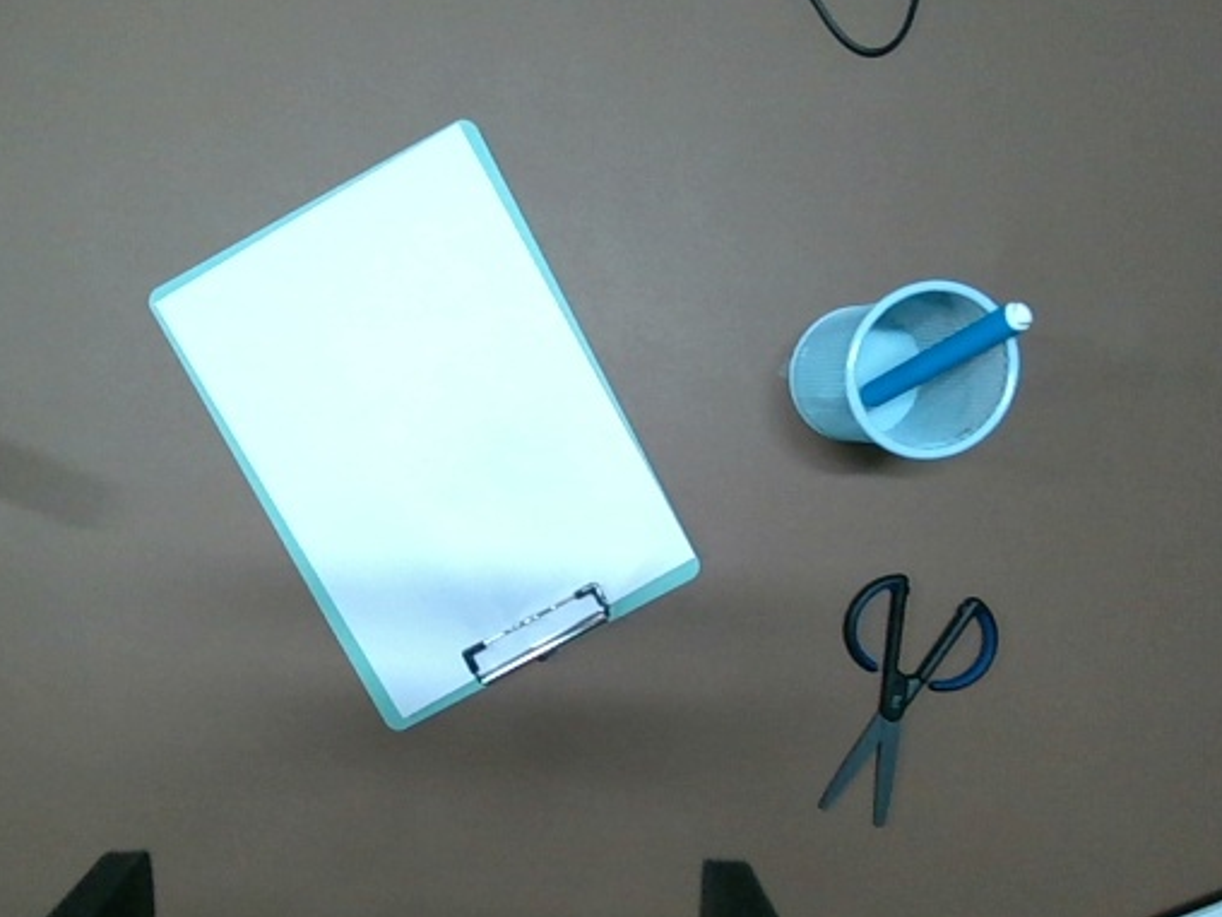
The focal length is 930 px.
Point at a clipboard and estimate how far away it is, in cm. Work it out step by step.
Position in the image: (386, 357)
Edge pixels: (307, 206), (550, 652)
Size in the image = √((550 − 307)² + (652 − 206)²) = 508 px
Actual size ≈ 30.7 cm
Distance = focal length × actual size / size in the image = 930 × 30.7 / 508 = 56.2 cm
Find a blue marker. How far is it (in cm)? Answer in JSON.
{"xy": [1001, 323], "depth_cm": 45.4}
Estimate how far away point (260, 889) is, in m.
0.608
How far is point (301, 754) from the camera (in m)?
0.596
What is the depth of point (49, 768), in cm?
59.8
